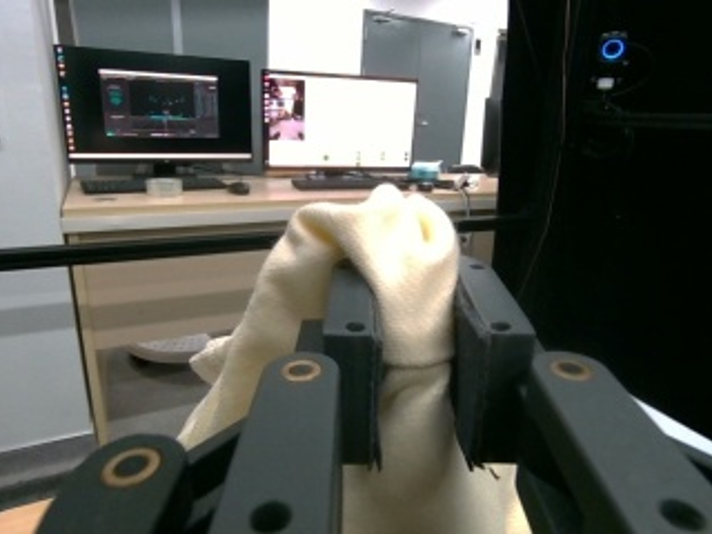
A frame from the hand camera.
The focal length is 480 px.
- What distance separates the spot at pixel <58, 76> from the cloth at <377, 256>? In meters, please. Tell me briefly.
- It comes to 1.76 metres.
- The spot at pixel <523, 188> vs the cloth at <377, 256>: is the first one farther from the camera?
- yep
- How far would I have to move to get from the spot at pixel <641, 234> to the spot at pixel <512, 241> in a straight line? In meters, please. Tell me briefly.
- Straight line: 0.38 metres.
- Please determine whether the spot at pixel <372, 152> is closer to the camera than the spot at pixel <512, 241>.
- nope
